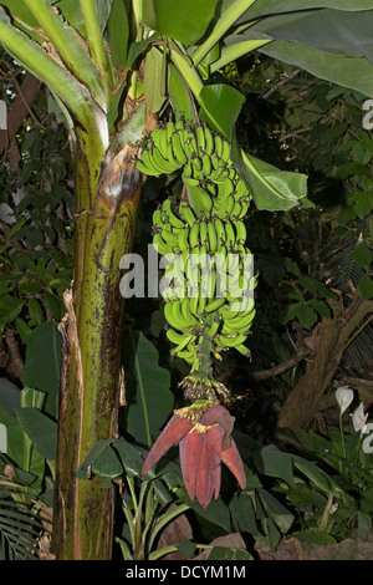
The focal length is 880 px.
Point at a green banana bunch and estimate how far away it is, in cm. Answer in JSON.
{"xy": [202, 243], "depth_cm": 268.9}
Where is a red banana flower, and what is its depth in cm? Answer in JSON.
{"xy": [200, 448], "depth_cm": 249.2}
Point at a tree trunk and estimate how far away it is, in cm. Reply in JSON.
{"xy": [93, 351], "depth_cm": 307.9}
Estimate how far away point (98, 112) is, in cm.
304.4
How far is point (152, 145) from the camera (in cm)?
291.3
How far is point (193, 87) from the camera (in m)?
2.957
